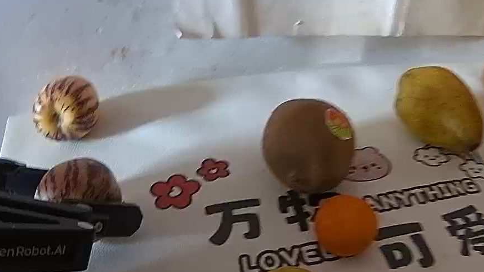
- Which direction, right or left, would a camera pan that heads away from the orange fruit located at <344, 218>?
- left
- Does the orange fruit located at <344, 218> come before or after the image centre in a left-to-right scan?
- after
